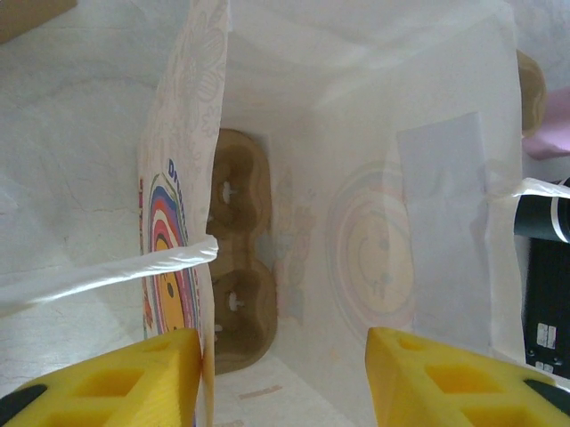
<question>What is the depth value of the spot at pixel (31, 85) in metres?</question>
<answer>The camera is 0.288 m from the spot at pixel (31, 85).</answer>
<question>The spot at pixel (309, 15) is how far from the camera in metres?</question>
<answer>0.135 m, roughly.</answer>
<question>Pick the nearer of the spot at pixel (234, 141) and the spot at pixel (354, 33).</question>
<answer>Closer: the spot at pixel (354, 33)</answer>
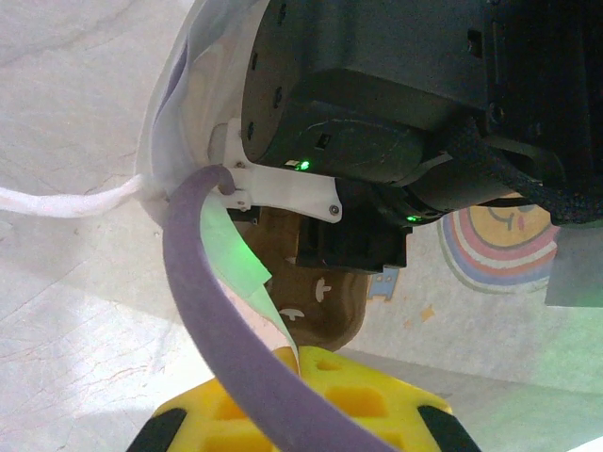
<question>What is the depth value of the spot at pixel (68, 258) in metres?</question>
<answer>The camera is 0.291 m from the spot at pixel (68, 258).</answer>
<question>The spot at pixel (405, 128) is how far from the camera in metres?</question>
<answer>0.106 m, roughly.</answer>
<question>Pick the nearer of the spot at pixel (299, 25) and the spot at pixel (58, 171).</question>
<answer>Closer: the spot at pixel (299, 25)</answer>
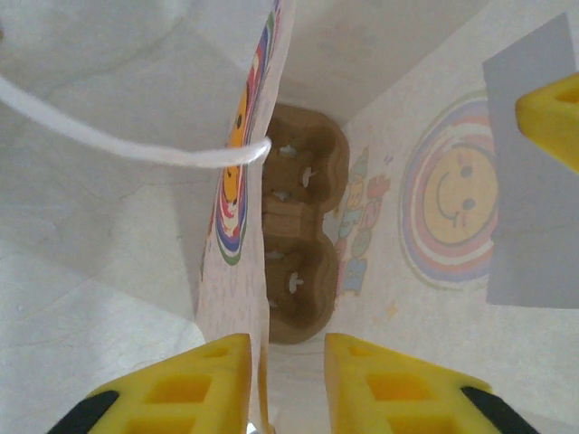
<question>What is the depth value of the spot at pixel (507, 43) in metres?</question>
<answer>The camera is 0.186 m from the spot at pixel (507, 43).</answer>
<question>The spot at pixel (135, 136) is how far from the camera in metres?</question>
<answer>0.339 m, roughly.</answer>
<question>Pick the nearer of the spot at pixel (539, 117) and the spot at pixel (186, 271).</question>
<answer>Closer: the spot at pixel (539, 117)</answer>
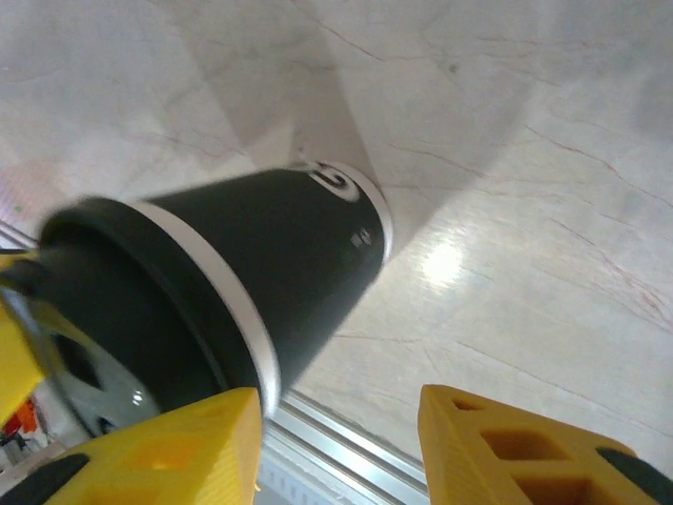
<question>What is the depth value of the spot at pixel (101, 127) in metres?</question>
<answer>The camera is 0.272 m from the spot at pixel (101, 127).</answer>
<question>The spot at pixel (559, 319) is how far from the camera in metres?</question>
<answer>0.158 m, roughly.</answer>
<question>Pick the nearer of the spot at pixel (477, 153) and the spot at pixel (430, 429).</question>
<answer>Closer: the spot at pixel (430, 429)</answer>
